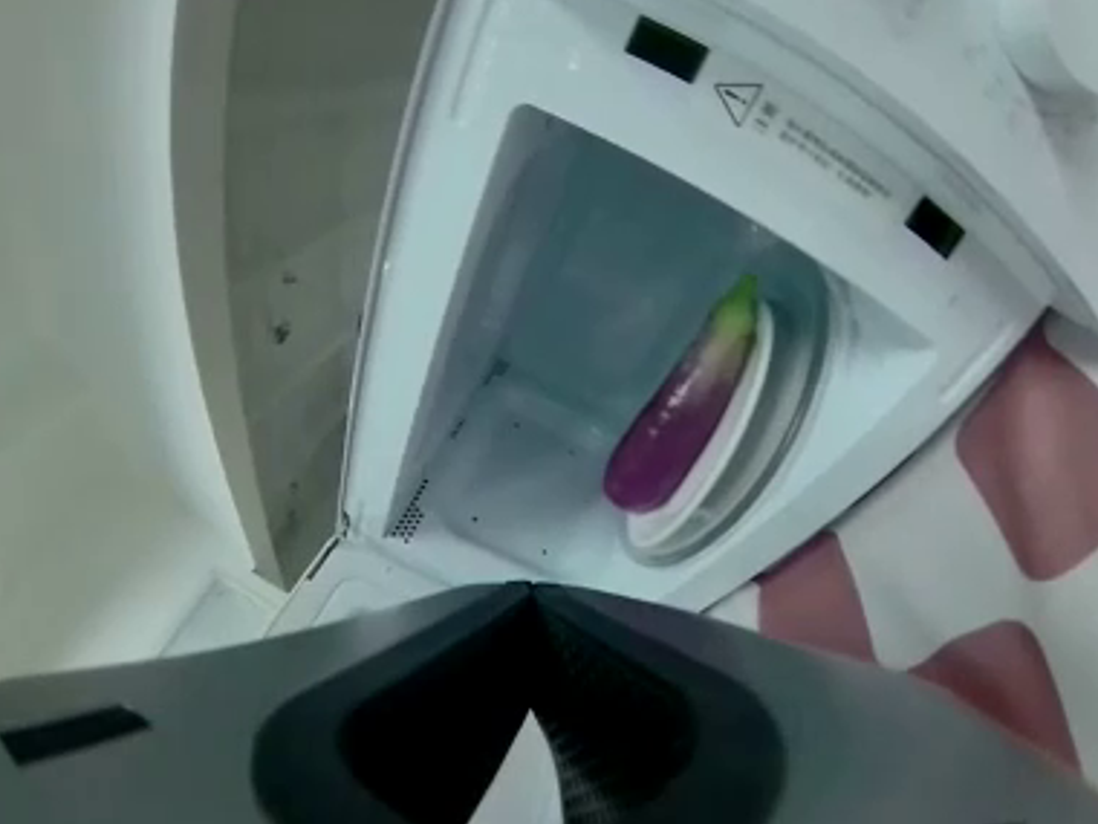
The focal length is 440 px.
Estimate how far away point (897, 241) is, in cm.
11.5
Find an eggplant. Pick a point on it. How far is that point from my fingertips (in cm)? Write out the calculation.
Where the fingertips would meet: pixel (512, 581), depth: about 10.7 cm
Eggplant: pixel (674, 423), depth: about 26.6 cm
Ahead = object depth - fingertip depth = 26.6 - 10.7 = 15.9 cm
Right of the fingertips: about 9.2 cm
Down from the fingertips: about -2.3 cm
Total distance = sqrt(ahead^2 + right^2 + down^2) = sqrt(15.9^2 + 9.2^2 + (-2.3)^2) = 18.5 cm
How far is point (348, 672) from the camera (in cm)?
6.1
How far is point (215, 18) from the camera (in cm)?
80.4
